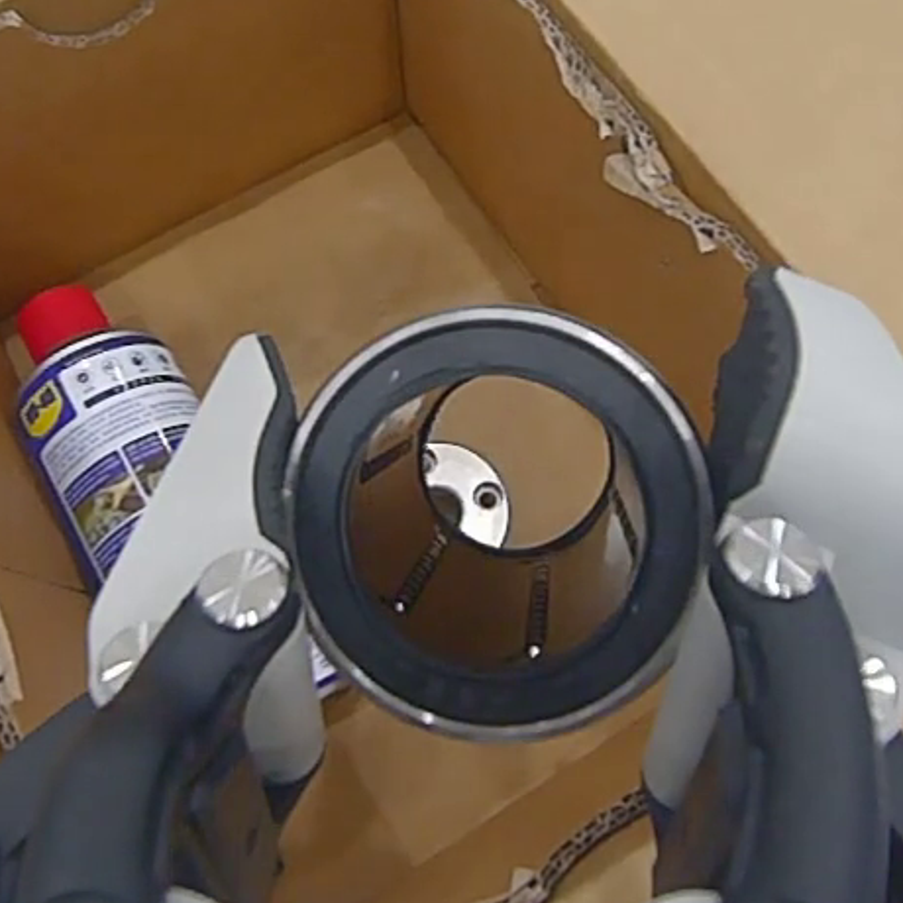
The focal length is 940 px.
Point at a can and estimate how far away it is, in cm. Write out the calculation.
Pixel: (106, 423)
Endpoints: (31, 458), (189, 384)
Span in pixels = √((189 − 31)² + (458 − 384)²) = 174 px
Physical span ≈ 6.2 cm
Depth = focal length × physical span / span in pixels = 940 × 6.2 / 174 = 33.5 cm
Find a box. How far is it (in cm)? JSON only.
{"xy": [65, 24], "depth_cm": 31.3}
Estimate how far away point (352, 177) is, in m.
0.445
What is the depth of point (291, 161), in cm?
44.3
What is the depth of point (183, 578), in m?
0.091
